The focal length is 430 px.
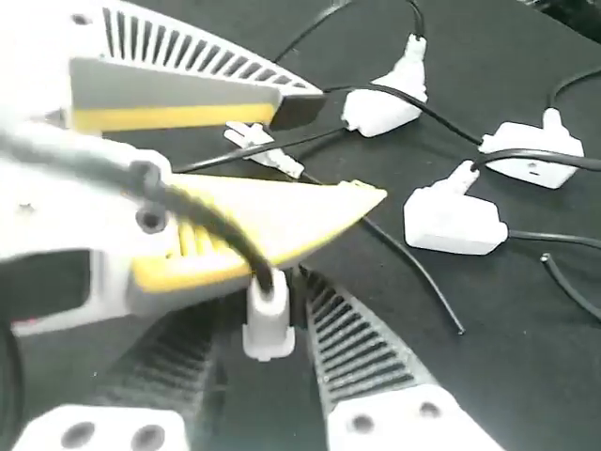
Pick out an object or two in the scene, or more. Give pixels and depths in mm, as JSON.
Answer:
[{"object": "small white plug", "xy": [266, 334], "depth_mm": 104}]

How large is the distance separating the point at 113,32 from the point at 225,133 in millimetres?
157

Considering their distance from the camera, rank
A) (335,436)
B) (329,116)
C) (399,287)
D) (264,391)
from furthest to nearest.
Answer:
(329,116) → (399,287) → (264,391) → (335,436)

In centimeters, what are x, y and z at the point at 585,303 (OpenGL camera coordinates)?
(15.3, -4.4, -22.5)

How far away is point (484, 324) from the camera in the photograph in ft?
0.74

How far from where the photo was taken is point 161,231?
0.08 metres

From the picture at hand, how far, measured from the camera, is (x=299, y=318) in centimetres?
11.4

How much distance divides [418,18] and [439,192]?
0.350 ft

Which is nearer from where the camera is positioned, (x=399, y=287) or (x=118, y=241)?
(x=118, y=241)

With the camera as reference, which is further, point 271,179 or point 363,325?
point 271,179

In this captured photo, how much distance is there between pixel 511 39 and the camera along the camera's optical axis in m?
0.36

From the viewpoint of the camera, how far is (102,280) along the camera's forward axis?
79 mm

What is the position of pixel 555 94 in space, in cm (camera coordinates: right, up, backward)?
(19.7, 9.4, -32.4)

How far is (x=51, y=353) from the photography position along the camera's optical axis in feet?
0.65

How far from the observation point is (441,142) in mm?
290

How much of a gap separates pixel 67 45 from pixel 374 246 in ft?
0.60

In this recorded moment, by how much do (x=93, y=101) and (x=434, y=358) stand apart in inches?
7.43

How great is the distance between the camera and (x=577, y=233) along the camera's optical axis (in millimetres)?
263
